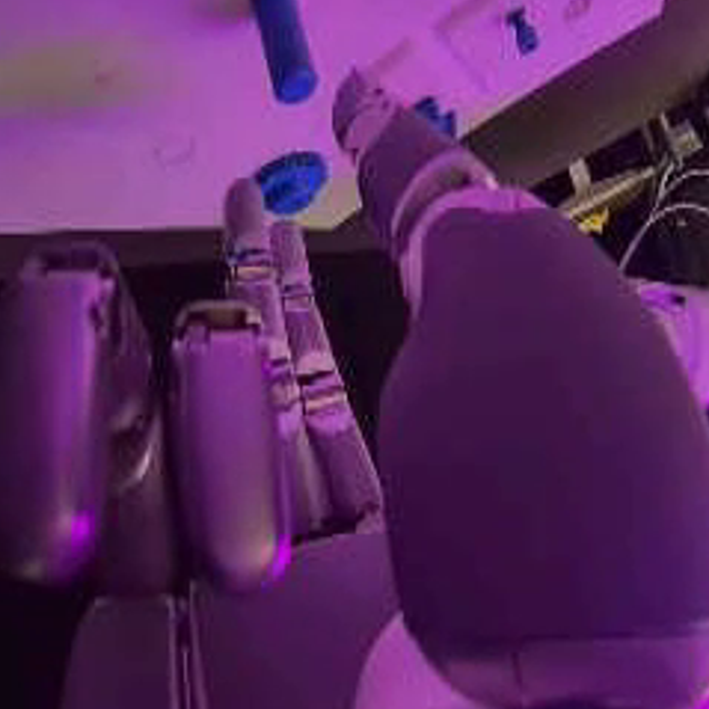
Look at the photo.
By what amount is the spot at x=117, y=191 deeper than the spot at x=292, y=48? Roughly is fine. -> ~97mm
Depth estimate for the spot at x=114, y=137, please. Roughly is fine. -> ~173mm
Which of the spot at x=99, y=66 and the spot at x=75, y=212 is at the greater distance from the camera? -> the spot at x=75, y=212
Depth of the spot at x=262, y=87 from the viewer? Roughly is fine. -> ~190mm
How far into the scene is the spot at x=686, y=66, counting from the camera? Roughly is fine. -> ~347mm
